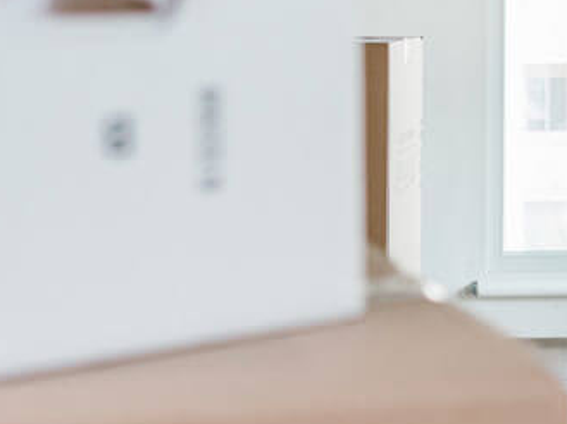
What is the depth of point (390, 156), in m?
2.148
